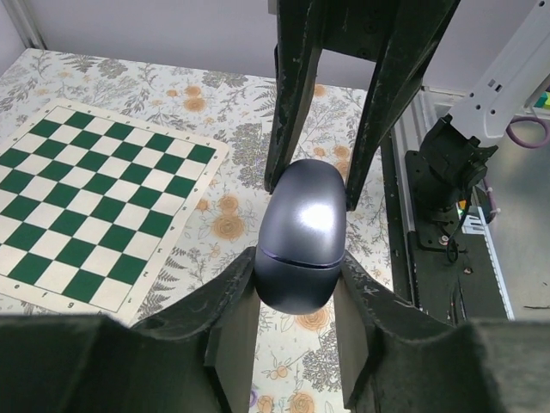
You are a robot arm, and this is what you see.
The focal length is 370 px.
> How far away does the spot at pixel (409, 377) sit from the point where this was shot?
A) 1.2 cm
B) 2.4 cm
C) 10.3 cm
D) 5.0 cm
D
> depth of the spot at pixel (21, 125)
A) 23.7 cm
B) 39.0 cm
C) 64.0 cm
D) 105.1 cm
C
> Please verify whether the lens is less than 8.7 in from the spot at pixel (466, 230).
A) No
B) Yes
A
